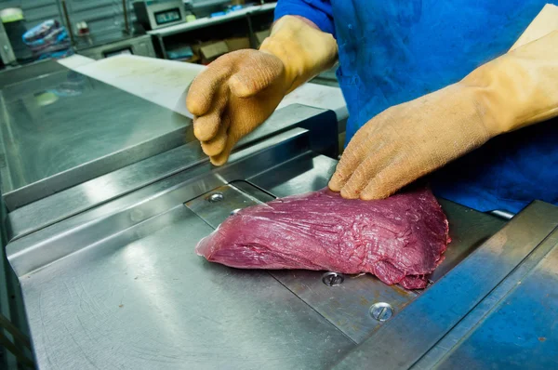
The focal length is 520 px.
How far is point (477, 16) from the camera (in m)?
0.64
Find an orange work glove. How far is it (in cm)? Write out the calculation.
Location: (255, 83)
Opposite edges: (195, 133), (320, 31)
Span in the image = sqrt((320 - 195)^2 + (133 - 31)^2) = 161 px
Actual span: about 23.3 cm
Depth = focal length * actual span / span in the image = 520 * 23.3 / 161 = 75.3 cm
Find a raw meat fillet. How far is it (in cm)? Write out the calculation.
Location: (336, 235)
Opposite edges: (200, 241), (447, 235)
Span in the image = sqrt((447 - 200)^2 + (241 - 235)^2) = 247 px
Actual span: about 29.2 cm
Depth = focal length * actual span / span in the image = 520 * 29.2 / 247 = 61.5 cm
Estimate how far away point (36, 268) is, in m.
0.66
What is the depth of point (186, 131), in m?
0.88
